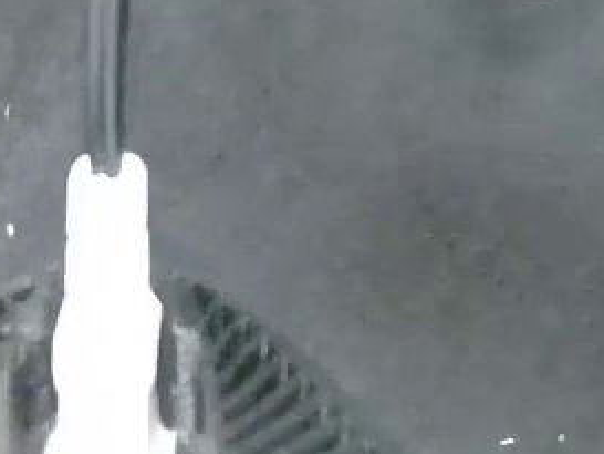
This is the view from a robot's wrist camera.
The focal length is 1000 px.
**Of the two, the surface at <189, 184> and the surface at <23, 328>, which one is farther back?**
surface at <189, 184>

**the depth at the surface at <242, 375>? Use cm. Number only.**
11.3

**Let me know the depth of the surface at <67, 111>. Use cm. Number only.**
19.0

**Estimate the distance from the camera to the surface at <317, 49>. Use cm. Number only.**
19.6

